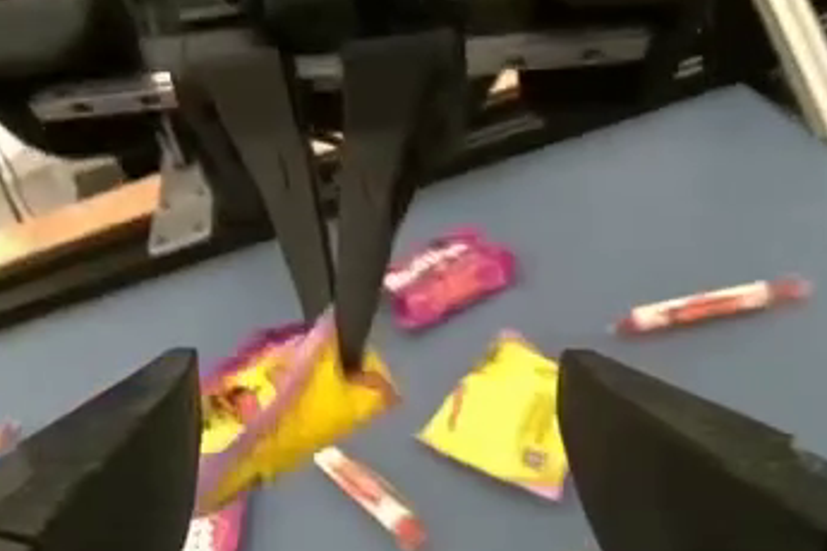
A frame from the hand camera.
To reach the yellow candy packet at pixel [492, 430], which vertical direction in the picture must the magenta packet at pixel [461, 271] travel?
a. down
b. up
a. down

Check this for me: is the magenta packet at pixel [461, 271] wider than 1.8 inches?
a. No
b. Yes
b. Yes

